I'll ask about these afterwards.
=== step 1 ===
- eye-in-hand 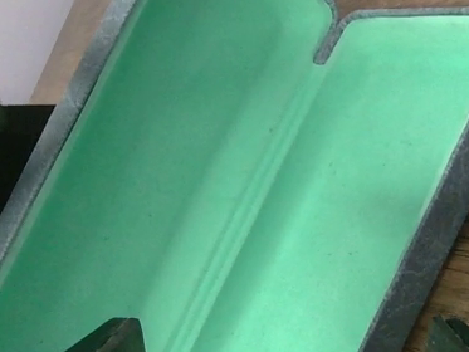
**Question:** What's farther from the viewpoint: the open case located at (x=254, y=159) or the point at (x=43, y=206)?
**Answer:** the open case located at (x=254, y=159)

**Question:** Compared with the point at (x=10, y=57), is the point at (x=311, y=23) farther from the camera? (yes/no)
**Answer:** no

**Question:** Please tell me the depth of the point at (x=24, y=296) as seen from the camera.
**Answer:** 5.6 in

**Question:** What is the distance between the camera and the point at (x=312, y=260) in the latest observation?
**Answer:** 6.2 in

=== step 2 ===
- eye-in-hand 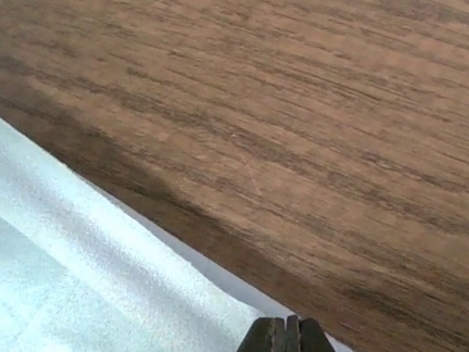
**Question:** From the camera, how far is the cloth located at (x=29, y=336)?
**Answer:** 4.9 in

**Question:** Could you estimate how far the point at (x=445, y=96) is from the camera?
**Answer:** 4.9 in

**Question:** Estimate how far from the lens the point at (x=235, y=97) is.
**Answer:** 5.4 in

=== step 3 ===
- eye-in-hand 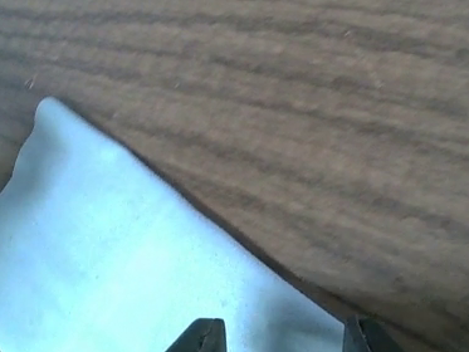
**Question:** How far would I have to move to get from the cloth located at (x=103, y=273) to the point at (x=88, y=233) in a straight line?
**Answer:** 0.6 in

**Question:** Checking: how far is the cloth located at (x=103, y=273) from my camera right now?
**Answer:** 5.4 in

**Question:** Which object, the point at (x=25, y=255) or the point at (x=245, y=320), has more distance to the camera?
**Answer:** the point at (x=25, y=255)

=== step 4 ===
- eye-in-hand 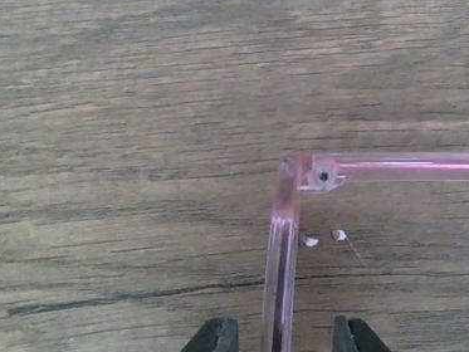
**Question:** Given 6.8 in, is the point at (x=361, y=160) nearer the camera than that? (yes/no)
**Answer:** yes

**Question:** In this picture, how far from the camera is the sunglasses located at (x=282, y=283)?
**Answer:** 5.1 in

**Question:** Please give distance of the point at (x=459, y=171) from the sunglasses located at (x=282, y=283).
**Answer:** 2.3 in

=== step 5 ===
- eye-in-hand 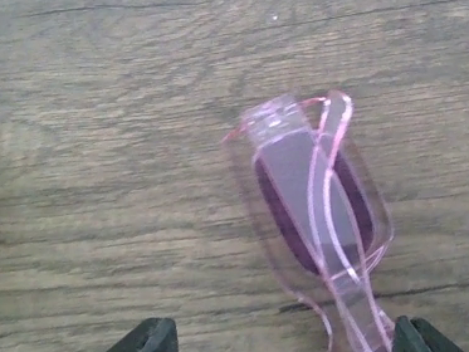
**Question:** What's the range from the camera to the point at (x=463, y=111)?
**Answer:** 6.7 in

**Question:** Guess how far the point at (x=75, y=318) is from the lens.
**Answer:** 6.8 in

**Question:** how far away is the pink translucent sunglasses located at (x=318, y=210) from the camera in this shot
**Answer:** 6.6 in

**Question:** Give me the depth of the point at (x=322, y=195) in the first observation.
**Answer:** 6.5 in

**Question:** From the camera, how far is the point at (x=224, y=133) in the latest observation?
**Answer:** 7.4 in

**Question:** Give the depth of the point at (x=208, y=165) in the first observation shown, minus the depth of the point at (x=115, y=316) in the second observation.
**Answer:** 1.6 in

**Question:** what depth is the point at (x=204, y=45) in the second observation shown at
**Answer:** 5.6 in

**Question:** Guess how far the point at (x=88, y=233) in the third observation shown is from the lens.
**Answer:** 5.8 in

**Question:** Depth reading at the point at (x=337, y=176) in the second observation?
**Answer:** 4.8 in

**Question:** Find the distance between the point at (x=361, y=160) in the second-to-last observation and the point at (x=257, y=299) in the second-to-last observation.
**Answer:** 1.9 in

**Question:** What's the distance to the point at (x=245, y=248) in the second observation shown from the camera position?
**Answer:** 4.8 in

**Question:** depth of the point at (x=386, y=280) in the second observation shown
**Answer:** 4.4 in

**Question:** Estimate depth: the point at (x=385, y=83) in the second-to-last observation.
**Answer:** 5.4 in

